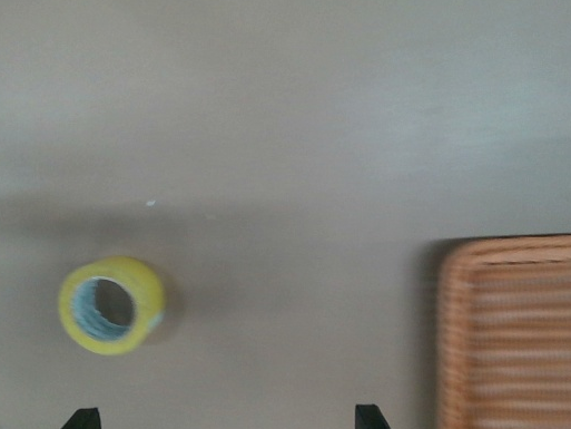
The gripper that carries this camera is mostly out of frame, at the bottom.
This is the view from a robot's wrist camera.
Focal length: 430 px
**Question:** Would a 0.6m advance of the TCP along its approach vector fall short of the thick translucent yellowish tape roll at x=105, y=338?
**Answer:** No.

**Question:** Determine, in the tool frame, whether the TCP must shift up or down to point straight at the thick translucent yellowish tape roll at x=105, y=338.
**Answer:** Down.

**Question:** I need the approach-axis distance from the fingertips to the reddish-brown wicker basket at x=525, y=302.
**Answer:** Approx. 289mm.

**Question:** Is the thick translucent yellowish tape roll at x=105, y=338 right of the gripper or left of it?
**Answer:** Left.

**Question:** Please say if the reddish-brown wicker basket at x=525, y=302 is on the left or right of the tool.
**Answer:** Right.

